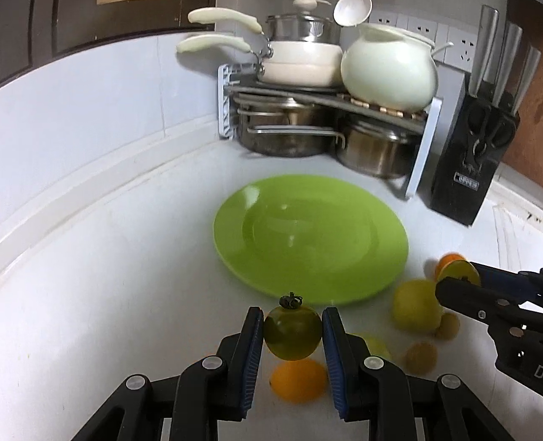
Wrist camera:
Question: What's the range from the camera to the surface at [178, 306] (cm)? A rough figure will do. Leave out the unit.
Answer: 22

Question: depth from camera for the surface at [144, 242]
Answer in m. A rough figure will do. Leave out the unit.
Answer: 0.29

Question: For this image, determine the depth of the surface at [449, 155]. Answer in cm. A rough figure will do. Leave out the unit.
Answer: 31

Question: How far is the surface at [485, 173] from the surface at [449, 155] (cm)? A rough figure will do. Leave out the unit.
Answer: 6

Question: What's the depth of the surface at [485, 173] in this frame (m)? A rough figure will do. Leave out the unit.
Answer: 0.28

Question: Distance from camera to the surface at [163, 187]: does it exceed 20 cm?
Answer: yes

